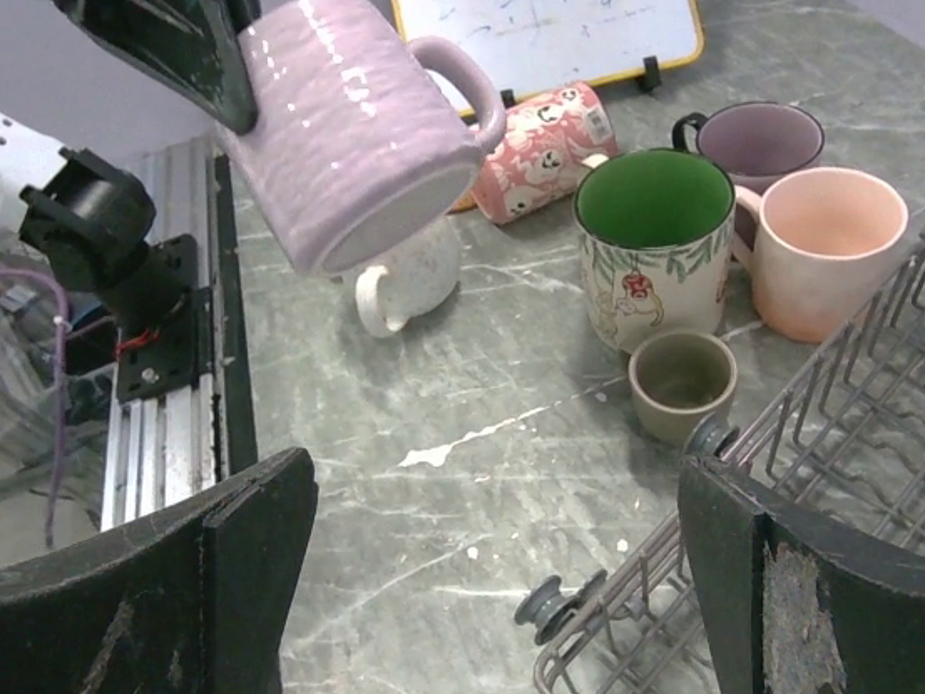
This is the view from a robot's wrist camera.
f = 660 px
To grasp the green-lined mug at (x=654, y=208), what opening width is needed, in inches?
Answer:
3.6 inches
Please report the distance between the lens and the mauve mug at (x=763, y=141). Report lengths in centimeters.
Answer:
51.1 centimeters
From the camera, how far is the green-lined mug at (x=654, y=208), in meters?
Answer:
0.480 meters
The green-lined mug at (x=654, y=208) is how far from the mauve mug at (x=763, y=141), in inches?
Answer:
4.5 inches
